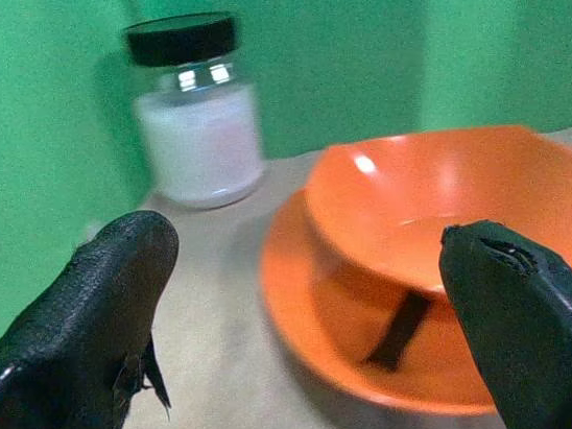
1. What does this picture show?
Two dark gripper fingers reach towards a shiny orange bowl on an orange plate, with a lidded jar of white contents behind them against a green backdrop.
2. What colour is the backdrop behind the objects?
The backdrop is green.
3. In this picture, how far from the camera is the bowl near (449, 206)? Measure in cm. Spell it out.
thirty-two centimetres
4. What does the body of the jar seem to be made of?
It seems to be made of clear glass or plastic.
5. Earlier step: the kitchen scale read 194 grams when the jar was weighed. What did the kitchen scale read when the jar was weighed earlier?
The scale read 194 grams.
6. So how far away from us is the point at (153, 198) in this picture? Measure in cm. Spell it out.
thirty-nine centimetres
